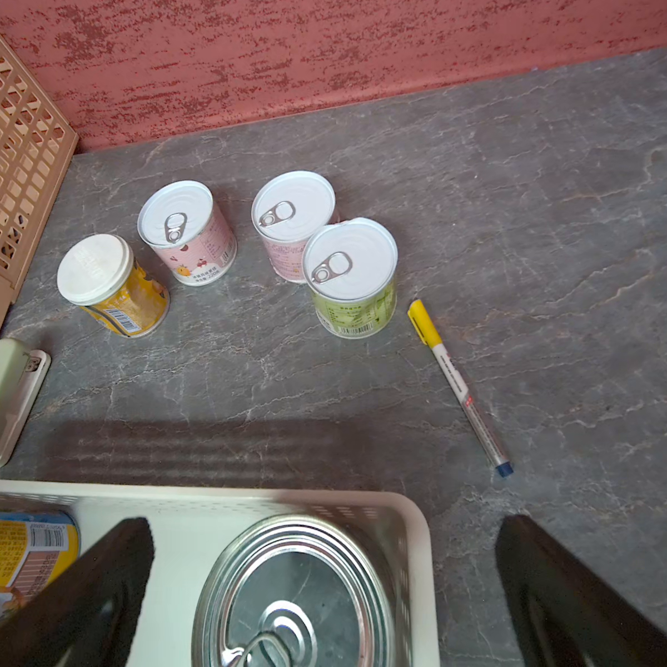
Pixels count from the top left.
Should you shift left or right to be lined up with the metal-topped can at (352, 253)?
Right

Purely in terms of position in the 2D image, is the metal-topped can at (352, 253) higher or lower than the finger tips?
Higher

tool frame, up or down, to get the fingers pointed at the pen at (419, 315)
Down

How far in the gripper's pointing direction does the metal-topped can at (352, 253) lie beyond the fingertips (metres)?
0.226 metres

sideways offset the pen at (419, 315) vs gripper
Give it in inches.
Right by 3.3 inches

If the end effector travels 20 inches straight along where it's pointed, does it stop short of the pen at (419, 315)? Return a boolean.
False

